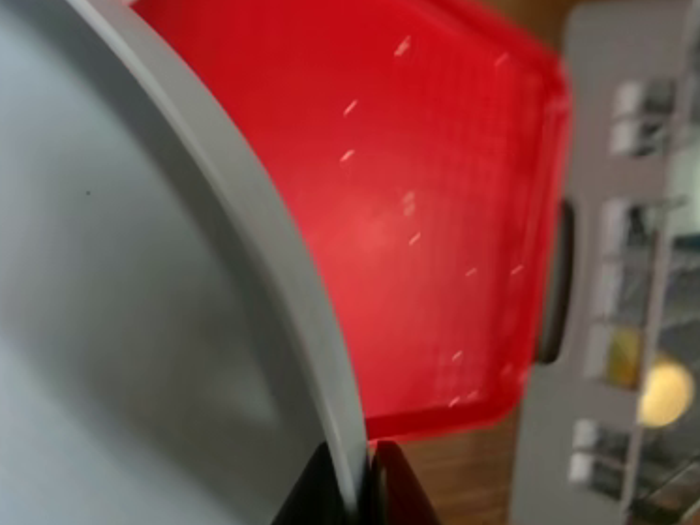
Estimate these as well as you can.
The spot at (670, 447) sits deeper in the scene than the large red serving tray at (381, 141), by 28 cm.
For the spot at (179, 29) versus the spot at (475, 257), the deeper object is the spot at (475, 257).
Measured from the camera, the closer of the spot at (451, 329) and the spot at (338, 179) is the spot at (338, 179).
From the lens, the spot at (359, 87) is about 36 cm away.
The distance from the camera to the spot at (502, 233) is 48 cm.
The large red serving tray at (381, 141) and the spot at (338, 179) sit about 4 cm from each other.
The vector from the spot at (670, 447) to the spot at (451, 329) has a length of 37 cm.
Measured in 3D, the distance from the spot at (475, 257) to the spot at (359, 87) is 17 cm.
